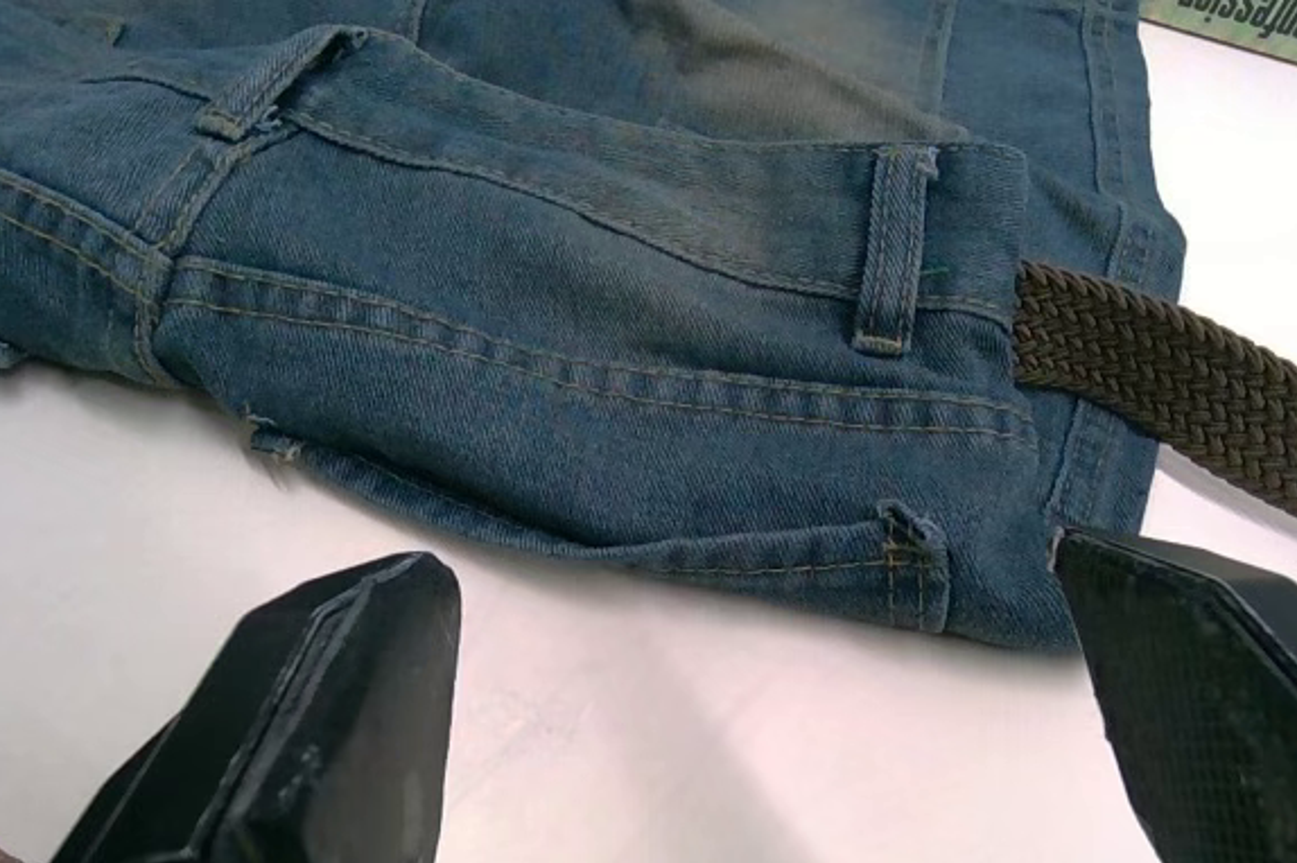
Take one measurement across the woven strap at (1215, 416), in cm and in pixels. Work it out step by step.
Real span: about 2.7 cm
Edges: (1193, 462), (1251, 344)
Span in pixels = sqrt((1251 - 1193)^2 + (462 - 344)^2) = 131 px
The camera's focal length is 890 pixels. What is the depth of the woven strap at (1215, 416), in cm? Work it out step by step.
Depth = focal length * real span / span in pixels = 890 * 2.7 / 131 = 18.3 cm
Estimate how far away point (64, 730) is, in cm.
14.4
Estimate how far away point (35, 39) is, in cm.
23.0
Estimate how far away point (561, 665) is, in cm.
16.1
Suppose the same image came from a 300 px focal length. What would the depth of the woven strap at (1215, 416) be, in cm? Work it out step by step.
Depth = focal length * real span / span in pixels = 300 * 2.7 / 131 = 6.2 cm
